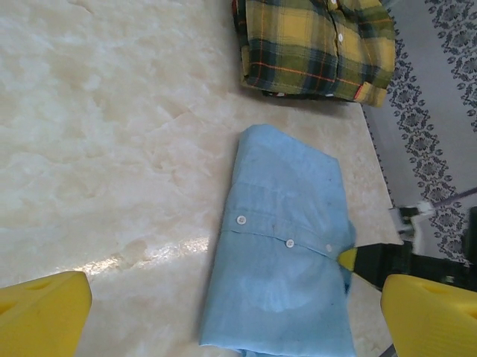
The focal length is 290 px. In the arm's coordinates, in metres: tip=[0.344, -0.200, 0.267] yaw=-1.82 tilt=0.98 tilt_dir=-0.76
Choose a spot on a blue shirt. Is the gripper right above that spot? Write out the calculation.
Blue shirt: at (287, 253)
Spot straight below the gripper: (84, 287)
Gap right in the image ≈ 0.226 m
Gap up in the image ≈ 0.045 m
Image right, in the arm's axes = (cos(yaw), sin(yaw)) = (cos(-1.82), sin(-1.82)) = (-0.247, -0.969)
Image up, in the arm's axes = (-sin(yaw), cos(yaw)) = (0.969, -0.247)
Move = gap right × image right + gap up × image up = 0.226 × (-0.247, -0.969) + 0.045 × (0.969, -0.247) = (-0.012, -0.230) m
New position = tip + move = (0.344, -0.200) + (-0.012, -0.230) = (0.332, -0.430) m
Distance to move = √((-0.012)² + (-0.230)²) = 0.230 m
Lined up (within 0.02 m)? 0.230 ≥ 0.02, so no
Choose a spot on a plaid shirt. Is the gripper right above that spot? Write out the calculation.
Plaid shirt: at (313, 44)
Spot straight below the gripper: (84, 287)
Gap right in the image ≈ 0.234 m
Gap up in the image ≈ 0.345 m
Image right, in the arm's axes = (cos(yaw), sin(yaw)) = (cos(-1.82), sin(-1.82)) = (-0.247, -0.969)
Image up, in the arm's axes = (-sin(yaw), cos(yaw)) = (0.969, -0.247)
Move = gap right × image right + gap up × image up = 0.234 × (-0.247, -0.969) + 0.345 × (0.969, -0.247) = (0.277, -0.312) m
New position = tip + move = (0.344, -0.200) + (0.277, -0.312) = (0.621, -0.512) m
Distance to move = √(0.277² + (-0.312)²) = 0.417 m
Lined up (within 0.02 m)? 0.417 ≥ 0.02, so no
